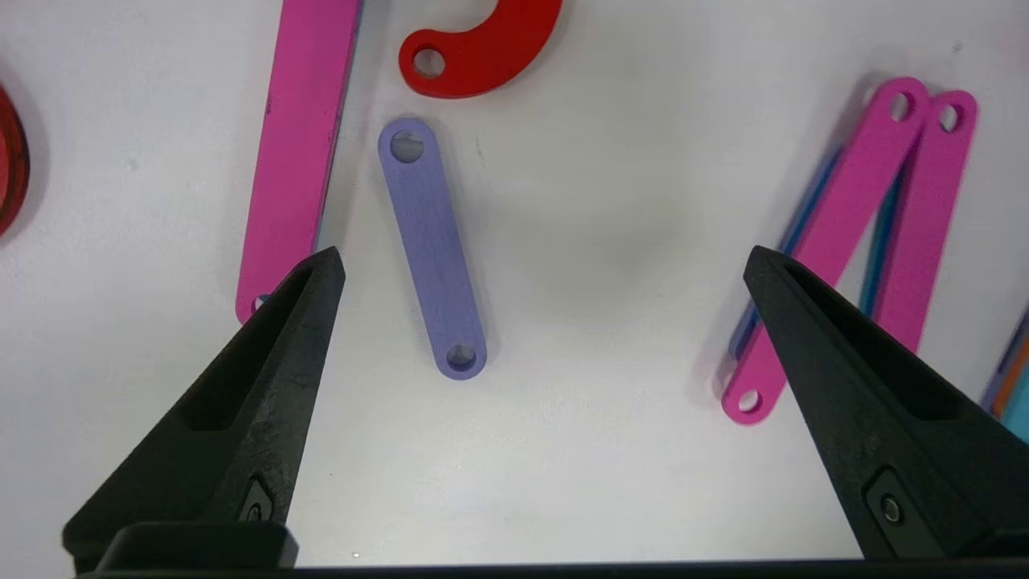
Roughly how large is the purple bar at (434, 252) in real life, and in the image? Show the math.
Physical span ≈ 8.8 cm
Opposite edges: (400, 117), (466, 379)
Span in pixels = sqrt((466 - 400)^2 + (379 - 117)^2) = 270 px
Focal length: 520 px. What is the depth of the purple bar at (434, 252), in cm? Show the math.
Distance = focal length * physical span / span in pixels = 520 * 8.8 / 270 = 16.9 cm
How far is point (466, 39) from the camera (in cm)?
15.4
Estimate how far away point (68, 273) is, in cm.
16.0
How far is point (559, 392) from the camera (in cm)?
19.0
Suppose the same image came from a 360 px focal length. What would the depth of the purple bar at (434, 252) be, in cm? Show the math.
Distance = focal length * physical span / span in pixels = 360 * 8.8 / 270 = 11.7 cm
